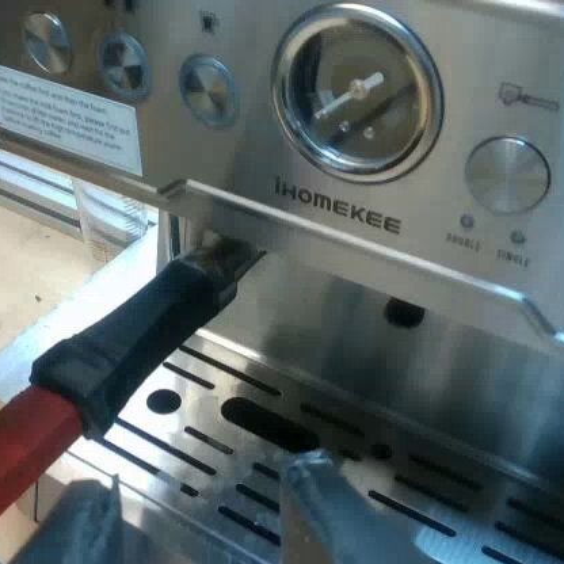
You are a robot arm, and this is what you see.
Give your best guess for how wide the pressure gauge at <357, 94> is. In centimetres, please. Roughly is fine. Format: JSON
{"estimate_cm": 5}
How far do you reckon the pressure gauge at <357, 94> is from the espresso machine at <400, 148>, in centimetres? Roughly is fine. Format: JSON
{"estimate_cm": 2}
